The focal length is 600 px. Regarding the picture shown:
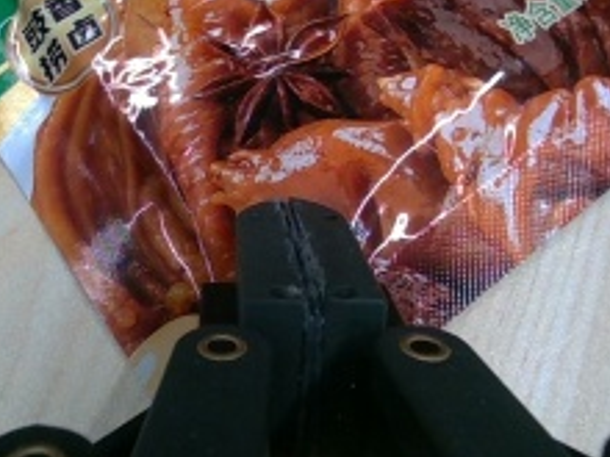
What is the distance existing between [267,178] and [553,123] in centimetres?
5.8

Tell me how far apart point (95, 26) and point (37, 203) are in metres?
0.04

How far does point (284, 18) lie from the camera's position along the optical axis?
4.78 inches

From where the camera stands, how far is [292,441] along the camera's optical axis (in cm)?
7.9

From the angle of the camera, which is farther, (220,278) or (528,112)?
(528,112)

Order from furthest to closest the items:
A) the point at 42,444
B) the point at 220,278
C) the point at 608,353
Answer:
1. the point at 608,353
2. the point at 220,278
3. the point at 42,444

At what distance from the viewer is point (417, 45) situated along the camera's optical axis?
0.401 feet

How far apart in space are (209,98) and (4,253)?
0.165 feet

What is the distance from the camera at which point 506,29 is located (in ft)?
0.42

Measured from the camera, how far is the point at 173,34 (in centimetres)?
11.7

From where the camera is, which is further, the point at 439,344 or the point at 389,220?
the point at 389,220

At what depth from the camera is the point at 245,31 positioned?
120 millimetres

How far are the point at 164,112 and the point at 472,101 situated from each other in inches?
2.34

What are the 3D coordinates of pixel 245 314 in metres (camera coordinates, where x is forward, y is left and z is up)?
(0.075, 0.008, -0.011)

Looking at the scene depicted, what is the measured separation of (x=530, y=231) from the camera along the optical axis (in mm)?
118

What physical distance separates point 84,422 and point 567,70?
0.380 ft

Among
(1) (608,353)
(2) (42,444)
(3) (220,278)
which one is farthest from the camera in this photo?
(1) (608,353)

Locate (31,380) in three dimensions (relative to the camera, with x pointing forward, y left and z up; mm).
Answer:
(104, 49, -28)

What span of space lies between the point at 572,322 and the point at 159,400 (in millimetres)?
86

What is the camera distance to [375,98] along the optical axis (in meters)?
0.12

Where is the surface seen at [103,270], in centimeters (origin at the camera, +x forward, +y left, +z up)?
(10.7, 3.7, -0.8)

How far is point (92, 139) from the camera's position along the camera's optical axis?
11.2 cm

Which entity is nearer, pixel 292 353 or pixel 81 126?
pixel 292 353
